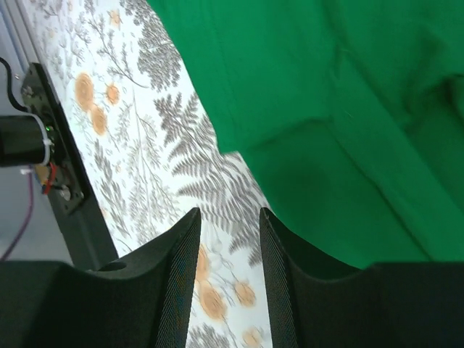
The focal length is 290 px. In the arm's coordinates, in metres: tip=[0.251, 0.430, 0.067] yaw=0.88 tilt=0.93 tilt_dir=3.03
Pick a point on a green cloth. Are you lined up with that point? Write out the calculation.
Green cloth: pixel (336, 96)
Spot straight below the gripper: (270, 199)
Offset right in the picture ≈ 0.045 m
Offset up in the picture ≈ 0.059 m
Picture right, in the arm's axes = (cos(yaw), sin(yaw)) = (cos(0.88), sin(0.88)) = (0.637, 0.771)
Picture up, in the arm's axes = (-sin(yaw), cos(yaw)) = (-0.771, 0.637)
Move = offset right × picture right + offset up × picture up = 0.045 × (0.637, 0.771) + 0.059 × (-0.771, 0.637) = (-0.017, 0.072) m
New position = tip + move = (0.251, 0.430) + (-0.017, 0.072) = (0.234, 0.502) m
Length of the move = √((-0.017)² + 0.072²) = 0.074 m
Lined up (within 0.02 m)? 0.074 ≥ 0.02, so no
